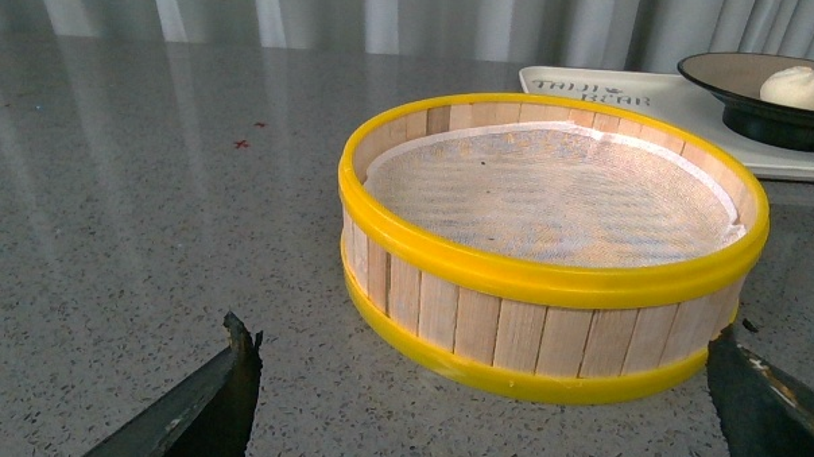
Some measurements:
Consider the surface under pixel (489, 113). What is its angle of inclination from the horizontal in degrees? 89
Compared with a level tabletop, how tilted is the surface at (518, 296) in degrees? 83
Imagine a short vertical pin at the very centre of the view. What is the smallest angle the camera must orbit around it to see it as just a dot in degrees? 59
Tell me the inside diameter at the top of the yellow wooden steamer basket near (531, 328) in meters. 0.210
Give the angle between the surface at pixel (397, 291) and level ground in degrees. 89
